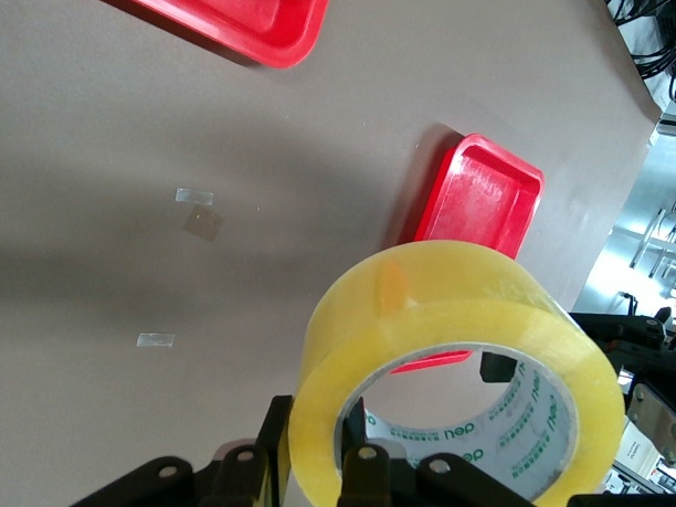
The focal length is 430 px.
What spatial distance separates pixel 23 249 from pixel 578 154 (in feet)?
2.80

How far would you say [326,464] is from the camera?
5.59 inches

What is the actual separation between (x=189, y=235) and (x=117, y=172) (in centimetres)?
7.6

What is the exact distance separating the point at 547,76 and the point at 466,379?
564 millimetres

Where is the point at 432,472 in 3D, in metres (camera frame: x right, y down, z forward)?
(0.024, 0.055, 0.106)

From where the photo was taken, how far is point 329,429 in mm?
136

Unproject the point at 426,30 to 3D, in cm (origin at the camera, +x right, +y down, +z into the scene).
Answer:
(9.4, -23.4, 44.8)

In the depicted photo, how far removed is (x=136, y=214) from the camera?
1.083 ft

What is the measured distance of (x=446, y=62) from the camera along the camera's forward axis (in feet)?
1.59

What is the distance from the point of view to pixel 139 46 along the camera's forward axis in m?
0.29

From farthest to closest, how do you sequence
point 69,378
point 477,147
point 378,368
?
point 477,147
point 69,378
point 378,368

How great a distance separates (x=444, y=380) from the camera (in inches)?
30.86

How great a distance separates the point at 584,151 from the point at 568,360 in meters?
0.83

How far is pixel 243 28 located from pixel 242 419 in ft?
1.30

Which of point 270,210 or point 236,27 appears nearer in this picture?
point 236,27

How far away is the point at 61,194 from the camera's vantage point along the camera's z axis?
29.4 centimetres

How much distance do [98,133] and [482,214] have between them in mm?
524

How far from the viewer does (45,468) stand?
36.0 cm

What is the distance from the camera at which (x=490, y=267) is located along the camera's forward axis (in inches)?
5.40

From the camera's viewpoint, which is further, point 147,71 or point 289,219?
point 289,219

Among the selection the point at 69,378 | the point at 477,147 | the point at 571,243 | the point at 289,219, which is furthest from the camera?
the point at 571,243

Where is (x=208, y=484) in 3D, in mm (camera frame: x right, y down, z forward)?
(-35, 62, 113)

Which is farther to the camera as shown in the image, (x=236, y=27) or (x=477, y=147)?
(x=477, y=147)
